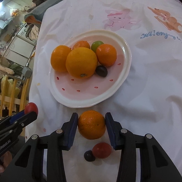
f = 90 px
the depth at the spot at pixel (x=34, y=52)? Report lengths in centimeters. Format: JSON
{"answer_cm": 180.4}
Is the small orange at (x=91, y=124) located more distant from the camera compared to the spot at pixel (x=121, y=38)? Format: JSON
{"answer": false}
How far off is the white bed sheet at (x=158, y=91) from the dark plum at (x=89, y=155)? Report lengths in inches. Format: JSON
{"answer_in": 6.2}
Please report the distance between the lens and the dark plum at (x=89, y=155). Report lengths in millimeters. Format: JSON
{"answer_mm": 117}
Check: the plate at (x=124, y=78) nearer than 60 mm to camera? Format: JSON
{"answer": false}
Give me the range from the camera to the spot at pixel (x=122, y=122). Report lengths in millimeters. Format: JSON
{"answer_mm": 127}
